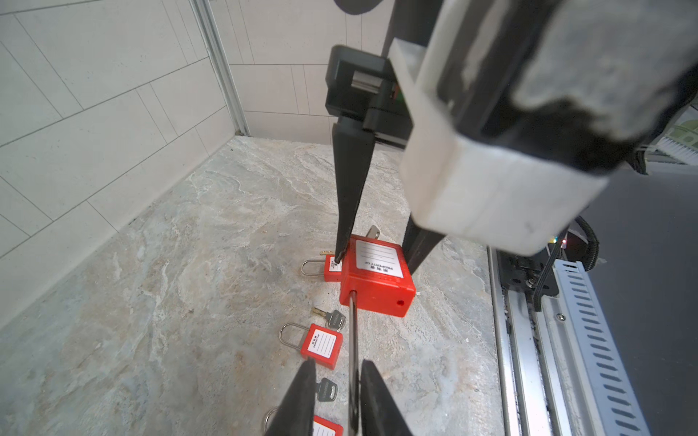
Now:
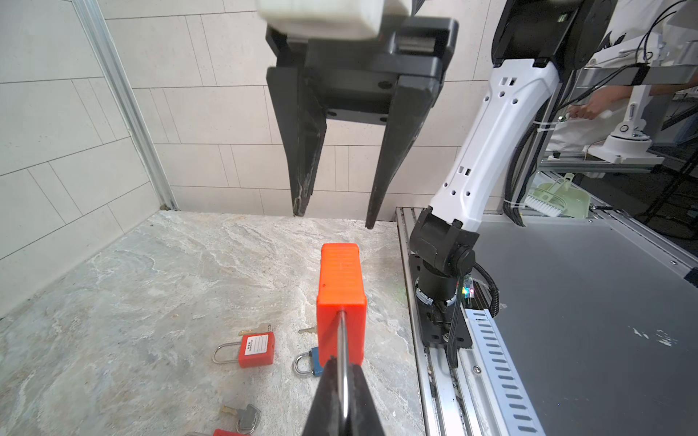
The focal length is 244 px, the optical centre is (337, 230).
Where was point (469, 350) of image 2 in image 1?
[554, 298]
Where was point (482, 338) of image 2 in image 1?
[571, 289]
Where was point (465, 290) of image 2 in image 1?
[556, 240]
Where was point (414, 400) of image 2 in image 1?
[488, 332]
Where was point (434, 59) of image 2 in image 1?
moved
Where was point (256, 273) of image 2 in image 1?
[330, 201]
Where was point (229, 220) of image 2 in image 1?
[300, 148]
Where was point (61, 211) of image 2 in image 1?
[162, 131]
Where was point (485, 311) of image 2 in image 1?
[578, 263]
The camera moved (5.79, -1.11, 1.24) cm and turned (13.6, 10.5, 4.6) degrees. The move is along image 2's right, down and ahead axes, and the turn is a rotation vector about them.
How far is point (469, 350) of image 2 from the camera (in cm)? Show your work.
Same point in image 1: (554, 298)
Lens distortion: small, but non-square pixels can throw off triangulation
Depth ≈ 35.7 cm
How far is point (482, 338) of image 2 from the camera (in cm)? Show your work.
Same point in image 1: (571, 289)
Lens distortion: small, but non-square pixels can throw off triangulation
Depth ≈ 37.3 cm
